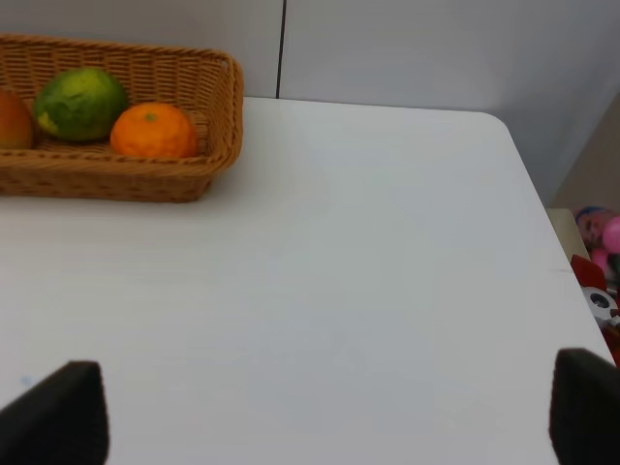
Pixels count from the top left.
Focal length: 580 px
Operator: What distance separates pixel [499, 397] from the camera (metres)? Roughly is fine.
Robot: 0.44 m
Operator: Between pixel [295, 449] and pixel [449, 156], how much farther out is the latter (metres)? Roughly is fine.
Robot: 0.27 m
Operator: How much depth separates pixel [232, 109] from pixel [387, 136] (metres)? Roughly is fine.
Robot: 0.12 m
